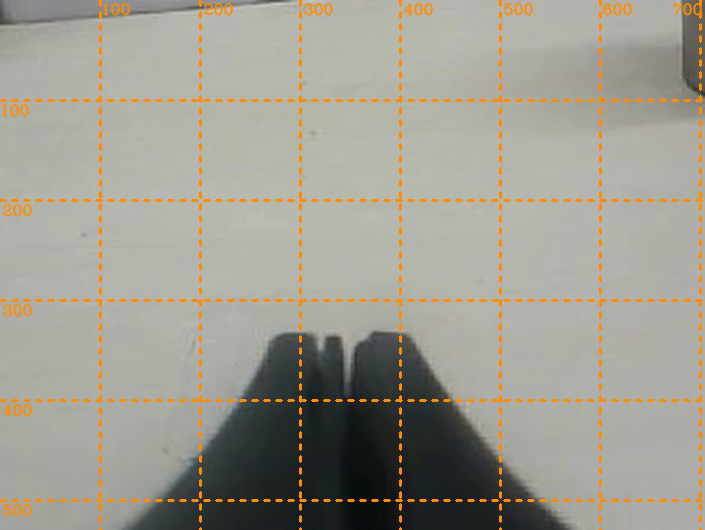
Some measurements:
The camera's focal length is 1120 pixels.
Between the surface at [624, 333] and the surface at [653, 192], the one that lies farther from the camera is the surface at [653, 192].
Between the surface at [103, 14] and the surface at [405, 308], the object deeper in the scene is the surface at [103, 14].
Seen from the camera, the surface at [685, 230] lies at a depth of 44.9cm.
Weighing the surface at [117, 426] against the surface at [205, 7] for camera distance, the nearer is the surface at [117, 426].
